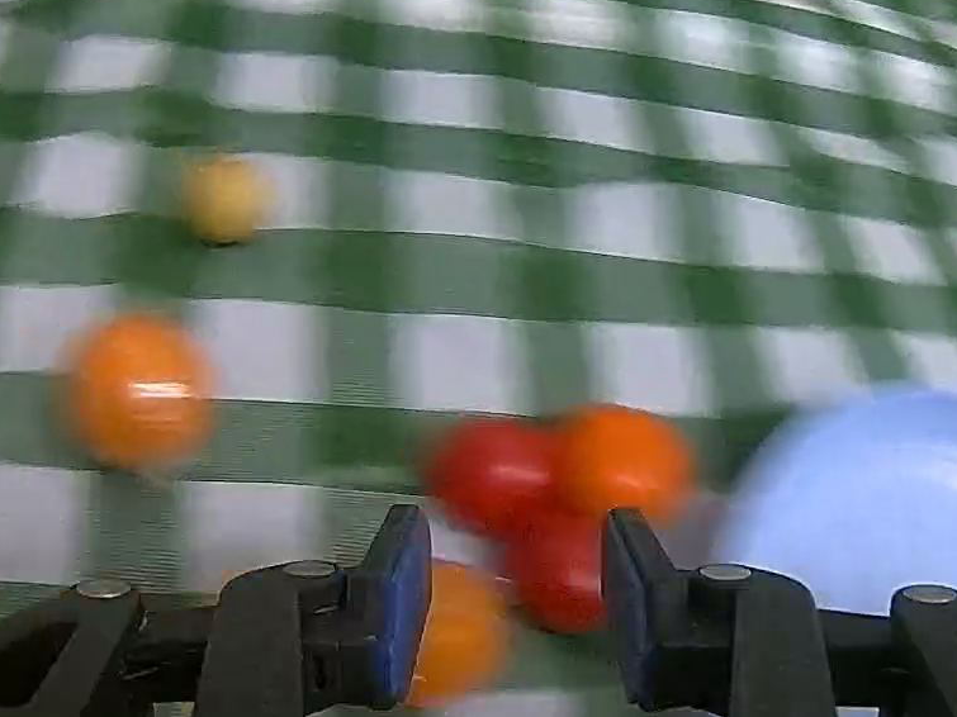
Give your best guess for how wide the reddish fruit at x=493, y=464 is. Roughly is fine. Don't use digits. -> Three centimetres.
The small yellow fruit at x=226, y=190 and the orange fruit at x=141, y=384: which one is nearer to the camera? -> The orange fruit.
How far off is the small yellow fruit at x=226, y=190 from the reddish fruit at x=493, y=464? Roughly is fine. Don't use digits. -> Eleven centimetres.
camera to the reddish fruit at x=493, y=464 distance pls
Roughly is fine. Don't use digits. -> Twenty-four centimetres.
